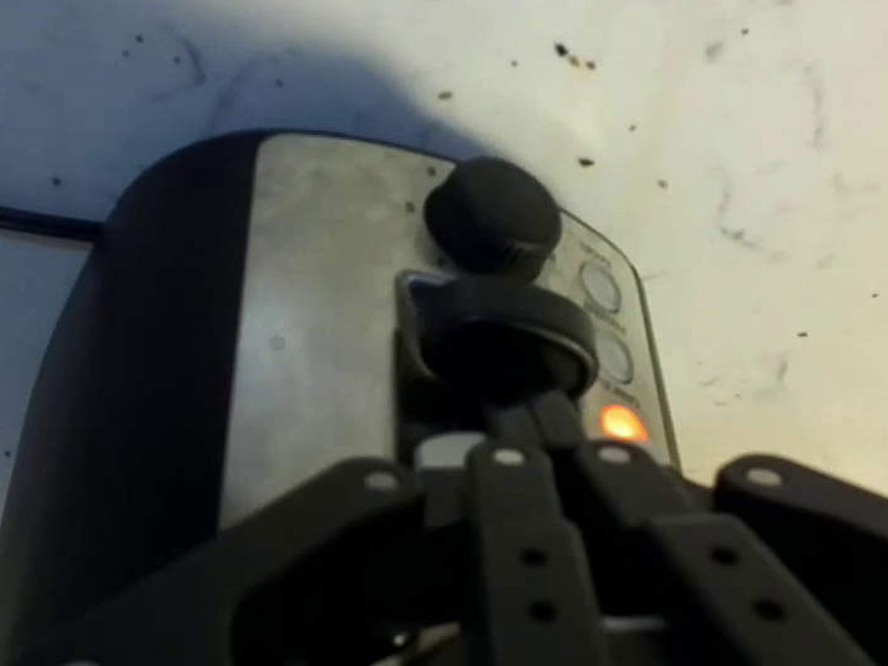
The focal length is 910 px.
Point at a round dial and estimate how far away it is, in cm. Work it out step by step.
Position in the image: (493, 215)
Opposite edges: (447, 176), (542, 266)
Apparent span = sqrt((542 - 447)^2 + (266 - 176)^2) = 131 px
Real span ≈ 2.7 cm
Distance from the camera = focal length * real span / apparent span = 910 * 2.7 / 131 = 18.8 cm
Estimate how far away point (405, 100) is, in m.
0.219
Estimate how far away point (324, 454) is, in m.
0.152
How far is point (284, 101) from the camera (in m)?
0.220
